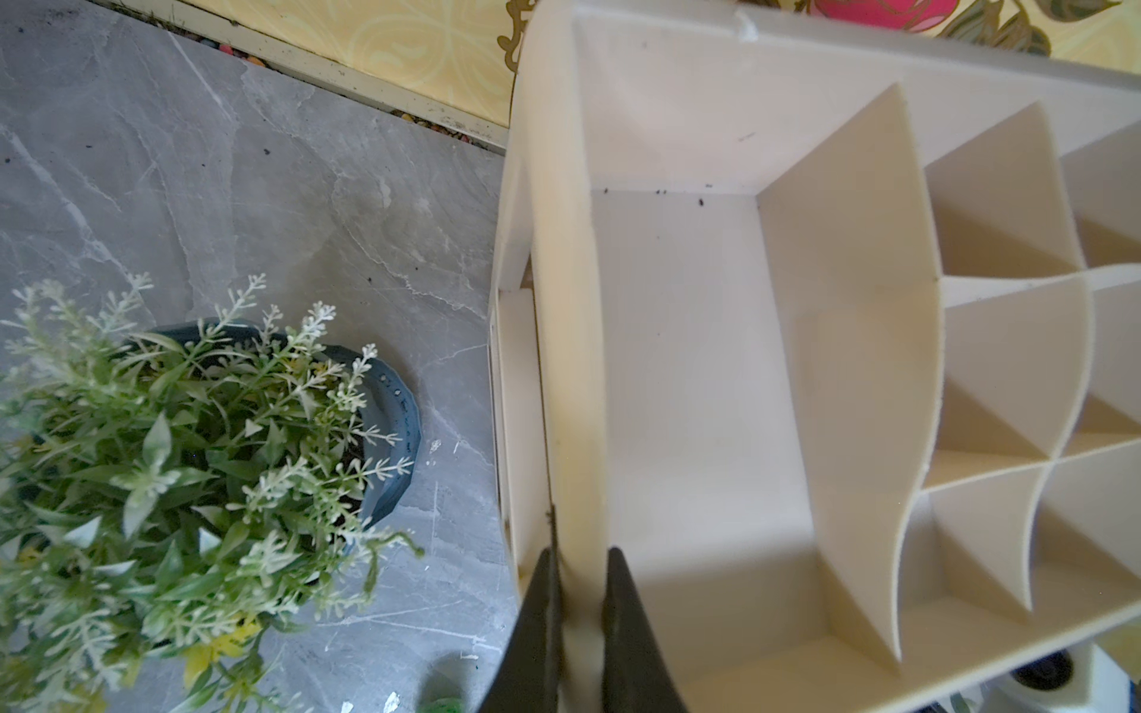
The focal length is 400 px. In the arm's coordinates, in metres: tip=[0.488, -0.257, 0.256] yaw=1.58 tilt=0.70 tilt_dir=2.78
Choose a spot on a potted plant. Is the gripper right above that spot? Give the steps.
Potted plant: pixel (188, 473)
Spot straight below the gripper: (574, 571)
Error right in the picture ≈ -0.115 m
Error up in the picture ≈ 0.018 m
Picture right, in the arm's axes = (cos(yaw), sin(yaw)) = (cos(1.58), sin(1.58)) = (-0.009, 1.000)
Picture up, in the arm's axes = (-sin(yaw), cos(yaw)) = (-1.000, -0.009)
Move = error right × picture right + error up × picture up = -0.115 × (-0.009, 1.000) + 0.018 × (-1.000, -0.009) = (-0.017, -0.115) m
Goal = tip + move = (0.488, -0.257) + (-0.017, -0.115) = (0.471, -0.372) m
Distance to move = √((-0.017)² + (-0.115)²) = 0.116 m
Lined up (within 0.02 m)? 0.116 ≥ 0.02, so no
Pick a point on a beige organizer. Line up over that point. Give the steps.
Beige organizer: pixel (818, 357)
Spot straight below the gripper: (574, 571)
Error right in the picture ≈ 0.086 m
Error up in the picture ≈ 0.052 m
Picture right, in the arm's axes = (cos(yaw), sin(yaw)) = (cos(1.58), sin(1.58)) = (-0.009, 1.000)
Picture up, in the arm's axes = (-sin(yaw), cos(yaw)) = (-1.000, -0.009)
Move = error right × picture right + error up × picture up = 0.086 × (-0.009, 1.000) + 0.052 × (-1.000, -0.009) = (-0.053, 0.086) m
Goal = tip + move = (0.488, -0.257) + (-0.053, 0.086) = (0.435, -0.171) m
Distance to move = √((-0.053)² + 0.086²) = 0.101 m
Lined up to begin with (within 0.02 m)? 0.101 ≥ 0.02, so no
